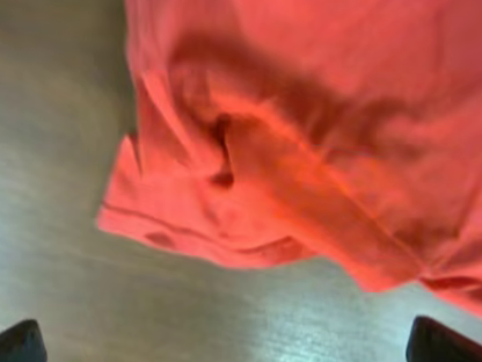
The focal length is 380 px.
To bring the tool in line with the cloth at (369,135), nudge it right.
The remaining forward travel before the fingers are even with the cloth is 13.5 cm.
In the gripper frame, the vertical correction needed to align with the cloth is 1.5 cm up.
